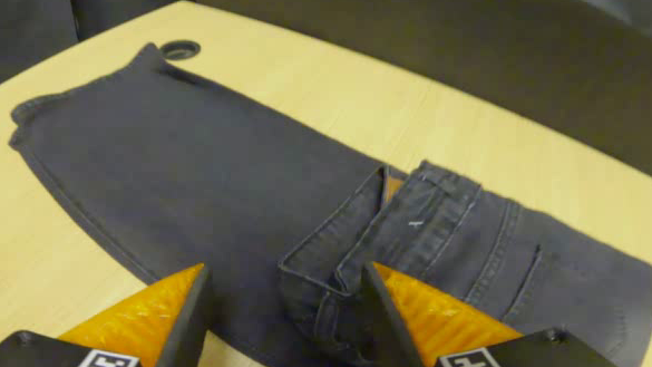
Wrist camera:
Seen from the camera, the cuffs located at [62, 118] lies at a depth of 25.2cm.
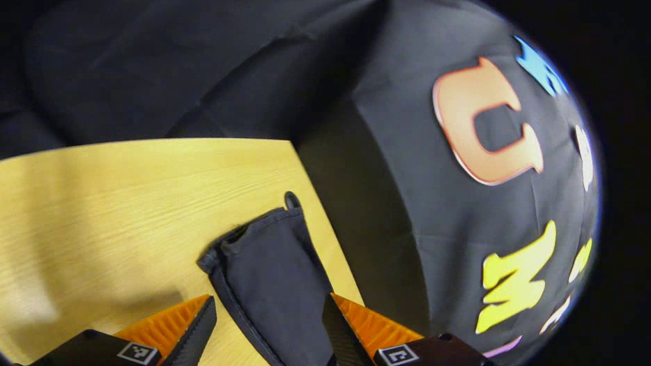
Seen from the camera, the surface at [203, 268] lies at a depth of 18.2cm.
